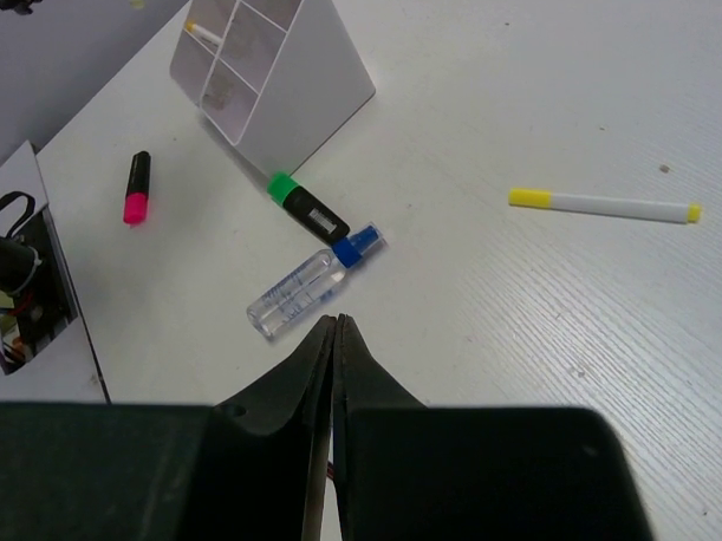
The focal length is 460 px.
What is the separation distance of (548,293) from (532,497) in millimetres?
315

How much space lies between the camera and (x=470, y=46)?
1.446 ft

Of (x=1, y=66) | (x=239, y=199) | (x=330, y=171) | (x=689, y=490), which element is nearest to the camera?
(x=689, y=490)

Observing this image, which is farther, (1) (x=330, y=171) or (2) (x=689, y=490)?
(1) (x=330, y=171)

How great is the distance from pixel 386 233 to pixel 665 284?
0.205m

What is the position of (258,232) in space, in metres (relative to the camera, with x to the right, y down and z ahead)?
(-0.102, -0.038, 0.461)

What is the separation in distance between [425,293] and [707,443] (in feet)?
0.634

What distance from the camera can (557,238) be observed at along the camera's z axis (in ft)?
1.098

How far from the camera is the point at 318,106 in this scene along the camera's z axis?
1.426ft

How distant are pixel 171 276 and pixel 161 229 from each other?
0.236 ft

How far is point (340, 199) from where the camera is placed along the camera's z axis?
43.3 cm

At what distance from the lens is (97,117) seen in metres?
0.698

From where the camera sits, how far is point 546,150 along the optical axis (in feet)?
1.197

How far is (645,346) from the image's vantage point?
285 mm

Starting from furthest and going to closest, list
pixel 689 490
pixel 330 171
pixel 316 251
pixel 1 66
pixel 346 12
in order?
pixel 1 66 > pixel 346 12 > pixel 330 171 > pixel 316 251 > pixel 689 490

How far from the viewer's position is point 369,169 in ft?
1.423

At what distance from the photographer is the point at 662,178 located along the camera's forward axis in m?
0.320

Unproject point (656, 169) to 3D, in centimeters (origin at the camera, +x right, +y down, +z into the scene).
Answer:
(20.7, -7.1, 32.4)

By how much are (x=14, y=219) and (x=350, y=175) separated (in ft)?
1.813

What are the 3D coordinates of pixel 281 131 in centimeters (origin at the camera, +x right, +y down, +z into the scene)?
(-7.3, -12.8, 42.8)

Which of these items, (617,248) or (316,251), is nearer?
(617,248)

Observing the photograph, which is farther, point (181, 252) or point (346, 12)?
point (346, 12)

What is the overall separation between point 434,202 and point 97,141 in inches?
21.39
